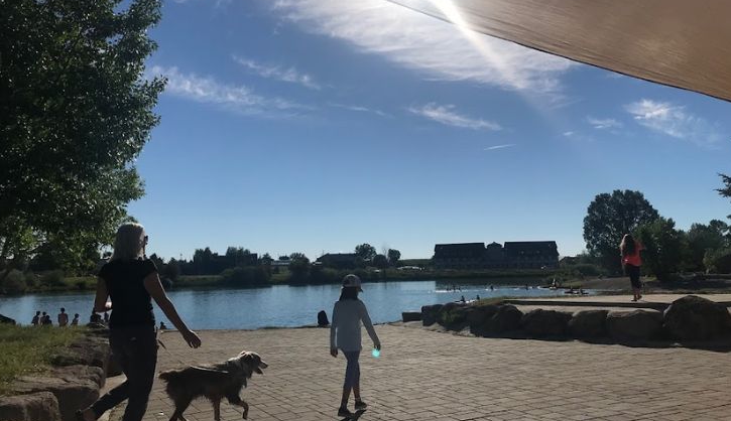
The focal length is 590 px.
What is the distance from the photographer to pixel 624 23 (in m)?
2.73

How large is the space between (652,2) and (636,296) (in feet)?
45.2

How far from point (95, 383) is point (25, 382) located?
2.61 feet

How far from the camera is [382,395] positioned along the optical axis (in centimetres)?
776

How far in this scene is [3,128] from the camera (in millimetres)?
12814

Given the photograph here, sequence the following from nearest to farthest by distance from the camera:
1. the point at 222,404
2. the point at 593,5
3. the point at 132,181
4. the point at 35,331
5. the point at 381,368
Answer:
the point at 593,5 → the point at 222,404 → the point at 381,368 → the point at 35,331 → the point at 132,181

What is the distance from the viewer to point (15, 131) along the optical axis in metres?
13.0

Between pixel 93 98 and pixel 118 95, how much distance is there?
877mm

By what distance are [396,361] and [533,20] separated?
895cm

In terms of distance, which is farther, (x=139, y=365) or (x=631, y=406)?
(x=631, y=406)

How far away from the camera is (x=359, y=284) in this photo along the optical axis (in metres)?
7.43

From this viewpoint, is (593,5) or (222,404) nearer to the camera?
(593,5)

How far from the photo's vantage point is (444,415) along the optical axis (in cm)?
646

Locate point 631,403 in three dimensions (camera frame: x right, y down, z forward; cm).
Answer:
(305, 221, 671)

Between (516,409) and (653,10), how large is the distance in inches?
202

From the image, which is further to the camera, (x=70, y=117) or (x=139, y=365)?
(x=70, y=117)

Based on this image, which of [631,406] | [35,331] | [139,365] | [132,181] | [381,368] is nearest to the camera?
[139,365]

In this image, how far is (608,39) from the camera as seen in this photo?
9.63 ft

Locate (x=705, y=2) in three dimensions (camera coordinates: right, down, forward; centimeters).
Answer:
(147, -90, 252)

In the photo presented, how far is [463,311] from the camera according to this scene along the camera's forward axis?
1684cm

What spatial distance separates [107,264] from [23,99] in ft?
32.6

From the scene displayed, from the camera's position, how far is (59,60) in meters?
14.3

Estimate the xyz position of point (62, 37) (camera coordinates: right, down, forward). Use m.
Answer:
(-6.93, -3.95, 13.59)
